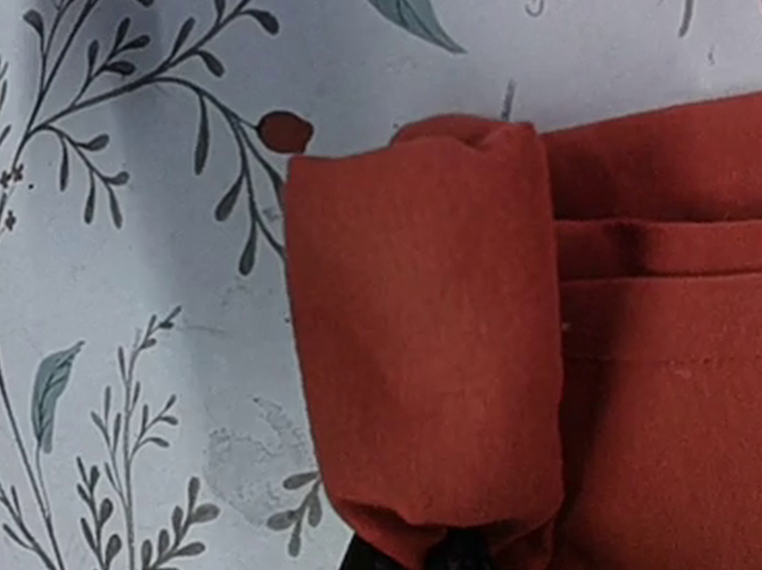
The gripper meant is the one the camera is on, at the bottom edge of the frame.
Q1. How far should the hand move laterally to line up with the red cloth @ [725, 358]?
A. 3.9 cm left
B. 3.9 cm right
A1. B

